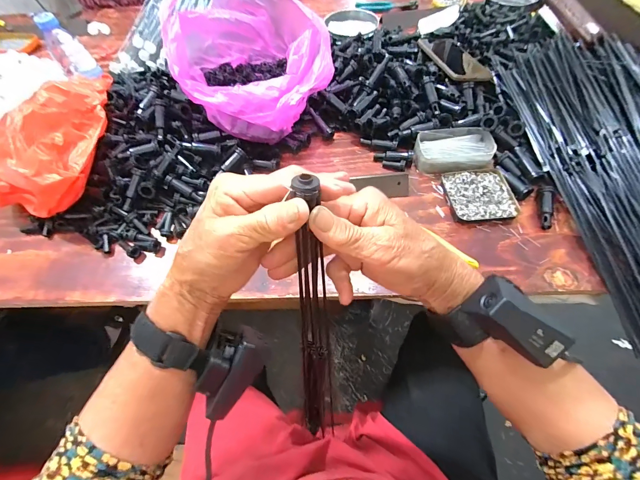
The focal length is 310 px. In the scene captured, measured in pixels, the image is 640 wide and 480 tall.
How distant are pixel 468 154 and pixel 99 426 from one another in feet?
1.83

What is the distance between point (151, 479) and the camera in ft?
0.80

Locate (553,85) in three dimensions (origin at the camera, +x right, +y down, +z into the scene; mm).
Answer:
(386, -255, 505)

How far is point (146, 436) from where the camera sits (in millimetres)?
232

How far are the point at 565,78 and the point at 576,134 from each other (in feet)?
0.37

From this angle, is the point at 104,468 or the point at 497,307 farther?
the point at 104,468

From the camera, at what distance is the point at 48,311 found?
0.77m

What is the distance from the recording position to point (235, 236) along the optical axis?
201 mm

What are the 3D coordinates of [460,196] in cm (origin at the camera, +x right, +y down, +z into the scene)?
(21.9, -6.8, 47.7)

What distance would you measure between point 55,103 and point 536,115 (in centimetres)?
76.3

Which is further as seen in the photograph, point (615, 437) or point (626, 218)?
point (626, 218)

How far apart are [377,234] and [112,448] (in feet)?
0.80

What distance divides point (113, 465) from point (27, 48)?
40.22 inches

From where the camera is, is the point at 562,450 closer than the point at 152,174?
Yes

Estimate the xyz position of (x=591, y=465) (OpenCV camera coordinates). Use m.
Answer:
(0.194, 0.162, 0.219)

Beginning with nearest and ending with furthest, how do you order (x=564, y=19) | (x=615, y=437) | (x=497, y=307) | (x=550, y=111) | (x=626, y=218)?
(x=497, y=307)
(x=615, y=437)
(x=626, y=218)
(x=550, y=111)
(x=564, y=19)

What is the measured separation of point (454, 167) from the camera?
1.636 ft

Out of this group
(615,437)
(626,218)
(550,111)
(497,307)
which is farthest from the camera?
(550,111)

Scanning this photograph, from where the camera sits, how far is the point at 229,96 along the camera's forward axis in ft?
1.51

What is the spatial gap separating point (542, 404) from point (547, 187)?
0.35m

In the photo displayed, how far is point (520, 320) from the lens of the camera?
0.19 m

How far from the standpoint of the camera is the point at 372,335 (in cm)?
106.4

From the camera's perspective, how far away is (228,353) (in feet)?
0.79
